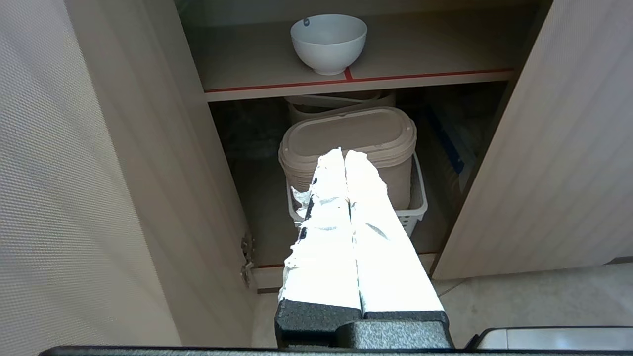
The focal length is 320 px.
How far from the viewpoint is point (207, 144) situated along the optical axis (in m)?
0.469

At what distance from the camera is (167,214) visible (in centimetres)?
34.5

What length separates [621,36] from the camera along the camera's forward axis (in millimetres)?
340

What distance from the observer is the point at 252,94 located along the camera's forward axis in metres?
0.494

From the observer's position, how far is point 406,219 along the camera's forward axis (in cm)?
61.0

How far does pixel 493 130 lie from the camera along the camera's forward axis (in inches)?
17.19

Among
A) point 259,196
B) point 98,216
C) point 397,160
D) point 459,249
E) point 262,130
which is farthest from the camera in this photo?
point 262,130

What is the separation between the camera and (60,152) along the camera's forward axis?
209 mm

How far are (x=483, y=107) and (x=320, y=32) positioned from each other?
45.0 centimetres

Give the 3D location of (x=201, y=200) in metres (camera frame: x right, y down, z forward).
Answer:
(-0.157, 0.025, 0.436)

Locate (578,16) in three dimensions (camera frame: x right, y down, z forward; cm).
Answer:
(26.7, -16.8, 32.1)

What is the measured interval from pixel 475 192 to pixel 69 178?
0.520m

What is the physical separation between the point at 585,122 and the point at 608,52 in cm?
10.4

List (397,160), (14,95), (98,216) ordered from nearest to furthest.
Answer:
(14,95), (98,216), (397,160)

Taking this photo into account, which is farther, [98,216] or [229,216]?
[229,216]

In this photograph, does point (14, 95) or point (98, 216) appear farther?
point (98, 216)

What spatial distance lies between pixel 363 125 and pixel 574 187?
0.363 meters

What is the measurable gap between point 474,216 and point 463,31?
1.141 ft

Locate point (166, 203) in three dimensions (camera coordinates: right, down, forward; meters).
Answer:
(-0.160, 0.024, 0.341)

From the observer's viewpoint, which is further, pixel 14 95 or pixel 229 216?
pixel 229 216

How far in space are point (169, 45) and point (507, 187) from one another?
0.524 meters

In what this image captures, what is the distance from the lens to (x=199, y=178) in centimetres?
42.7

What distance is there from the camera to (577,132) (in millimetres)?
436
